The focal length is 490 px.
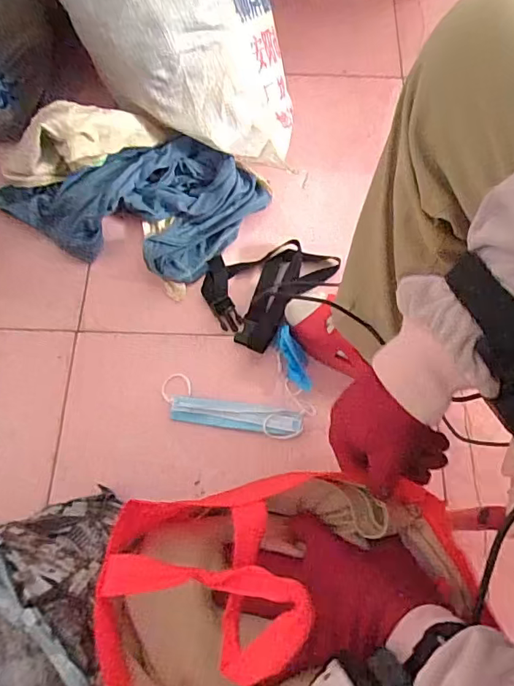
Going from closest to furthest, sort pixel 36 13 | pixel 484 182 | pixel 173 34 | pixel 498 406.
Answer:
pixel 498 406 → pixel 484 182 → pixel 173 34 → pixel 36 13

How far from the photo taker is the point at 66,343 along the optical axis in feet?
2.273

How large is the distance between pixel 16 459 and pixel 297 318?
0.406 m

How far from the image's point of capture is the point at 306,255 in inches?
28.92

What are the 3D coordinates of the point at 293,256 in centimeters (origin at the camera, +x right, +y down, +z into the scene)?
(5.5, -13.1, 73.2)

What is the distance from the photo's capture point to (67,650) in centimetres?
30.5

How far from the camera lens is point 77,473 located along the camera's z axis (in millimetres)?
632

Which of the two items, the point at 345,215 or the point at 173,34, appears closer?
the point at 173,34

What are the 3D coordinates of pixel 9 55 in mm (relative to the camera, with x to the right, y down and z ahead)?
(-352, -409, 693)

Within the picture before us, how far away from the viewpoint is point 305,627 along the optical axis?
0.273 meters

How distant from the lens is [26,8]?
66.5cm

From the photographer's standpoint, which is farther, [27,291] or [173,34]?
[27,291]

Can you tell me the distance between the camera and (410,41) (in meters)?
1.048

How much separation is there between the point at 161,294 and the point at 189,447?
0.223 m

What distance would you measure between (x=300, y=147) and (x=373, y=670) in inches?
29.92

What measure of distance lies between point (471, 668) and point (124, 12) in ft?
2.259

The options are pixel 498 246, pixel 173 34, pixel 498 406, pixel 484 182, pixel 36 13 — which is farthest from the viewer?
pixel 36 13

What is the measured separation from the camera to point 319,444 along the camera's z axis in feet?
2.112

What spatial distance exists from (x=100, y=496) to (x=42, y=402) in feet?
0.532

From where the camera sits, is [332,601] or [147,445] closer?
[332,601]

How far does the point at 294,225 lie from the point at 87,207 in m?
0.306

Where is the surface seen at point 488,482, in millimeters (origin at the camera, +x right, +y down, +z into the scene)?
(291, 175, 614)

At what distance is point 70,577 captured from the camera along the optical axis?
41.5cm
